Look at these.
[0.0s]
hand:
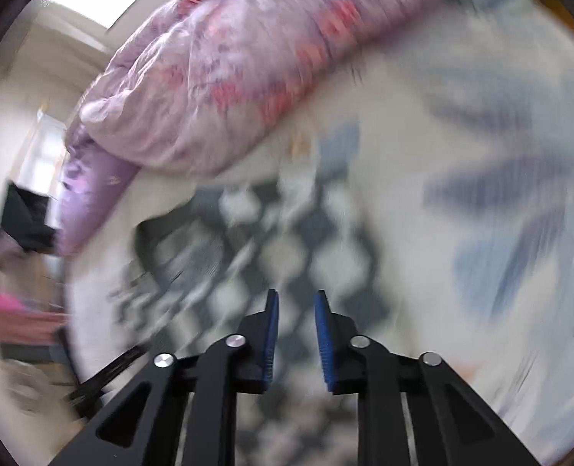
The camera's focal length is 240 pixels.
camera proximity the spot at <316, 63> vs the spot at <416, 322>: The spot at <416, 322>
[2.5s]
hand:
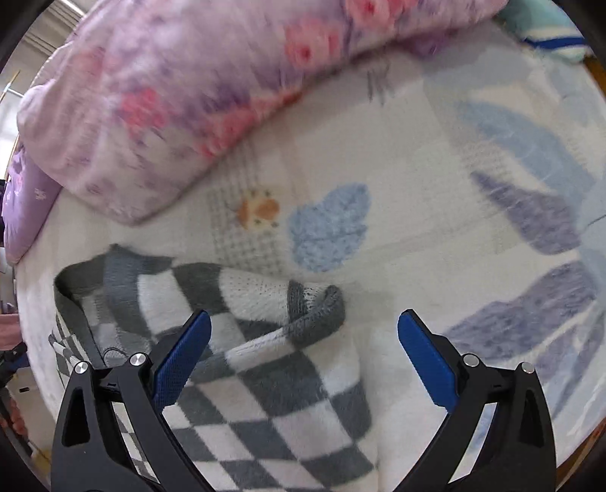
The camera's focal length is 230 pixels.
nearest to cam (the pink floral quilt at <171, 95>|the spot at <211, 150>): The pink floral quilt at <171, 95>
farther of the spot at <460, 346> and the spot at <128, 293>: The spot at <128, 293>
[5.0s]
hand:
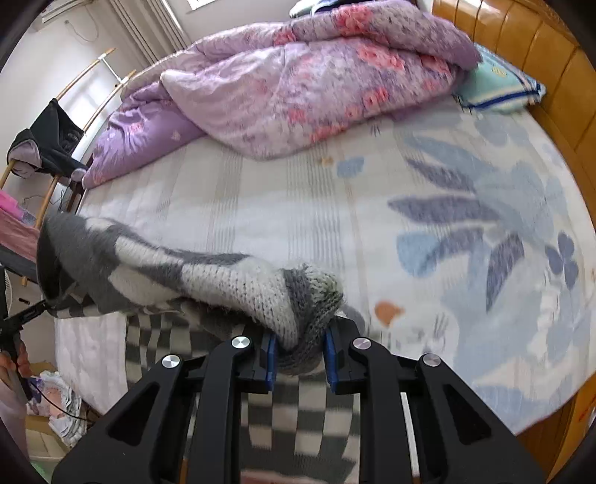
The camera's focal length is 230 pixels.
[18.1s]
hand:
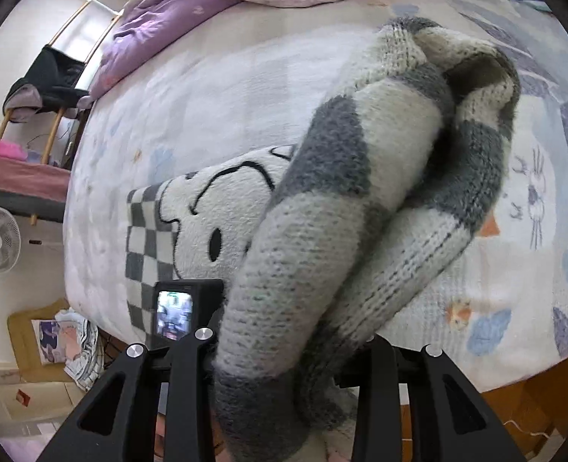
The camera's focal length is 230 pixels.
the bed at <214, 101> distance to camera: 15.2in
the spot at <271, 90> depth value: 13.4in
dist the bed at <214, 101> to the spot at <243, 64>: 3.9in
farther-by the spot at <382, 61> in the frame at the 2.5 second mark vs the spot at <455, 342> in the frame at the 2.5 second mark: 1.3in
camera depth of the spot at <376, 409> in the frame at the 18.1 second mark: 1.9in
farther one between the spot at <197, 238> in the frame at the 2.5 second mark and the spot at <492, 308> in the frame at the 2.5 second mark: The spot at <197, 238> in the frame at the 2.5 second mark
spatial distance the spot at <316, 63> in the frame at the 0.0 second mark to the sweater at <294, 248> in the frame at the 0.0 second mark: 10.9in
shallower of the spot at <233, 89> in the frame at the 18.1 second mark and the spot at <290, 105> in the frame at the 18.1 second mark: The spot at <290, 105> in the frame at the 18.1 second mark
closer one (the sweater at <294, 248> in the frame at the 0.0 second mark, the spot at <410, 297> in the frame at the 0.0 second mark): The spot at <410, 297> in the frame at the 0.0 second mark
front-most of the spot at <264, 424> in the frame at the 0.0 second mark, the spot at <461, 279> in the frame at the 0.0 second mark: The spot at <461, 279> in the frame at the 0.0 second mark
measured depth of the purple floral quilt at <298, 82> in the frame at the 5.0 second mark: 19.5in
